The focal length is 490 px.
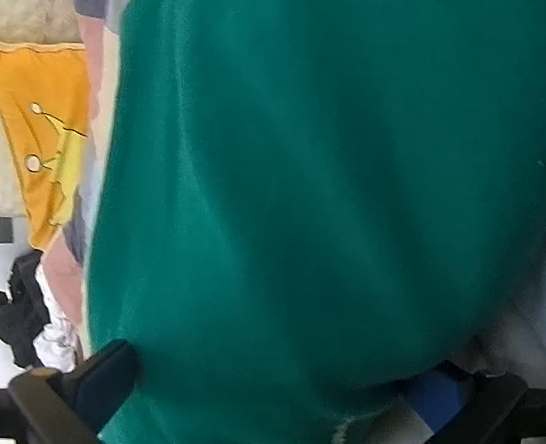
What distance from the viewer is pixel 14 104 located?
3.382ft

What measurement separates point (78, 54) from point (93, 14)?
263 millimetres

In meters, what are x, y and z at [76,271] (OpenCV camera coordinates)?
(-0.463, 0.114, 1.086)

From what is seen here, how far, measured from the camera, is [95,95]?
2.699 feet

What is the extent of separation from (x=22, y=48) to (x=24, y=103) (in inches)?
5.17

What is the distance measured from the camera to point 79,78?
0.970 m

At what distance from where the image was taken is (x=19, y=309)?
59.25 inches

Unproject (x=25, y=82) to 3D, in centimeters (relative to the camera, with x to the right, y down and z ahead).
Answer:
(-56.8, -32.4, 99.6)

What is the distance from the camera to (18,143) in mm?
1106

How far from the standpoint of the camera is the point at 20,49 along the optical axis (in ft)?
3.228

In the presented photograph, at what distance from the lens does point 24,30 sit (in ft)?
3.337

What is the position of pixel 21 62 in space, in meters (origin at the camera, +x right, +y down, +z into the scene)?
(-0.577, -0.372, 0.982)

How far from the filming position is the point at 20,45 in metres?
0.988

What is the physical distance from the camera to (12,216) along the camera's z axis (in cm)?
152.0
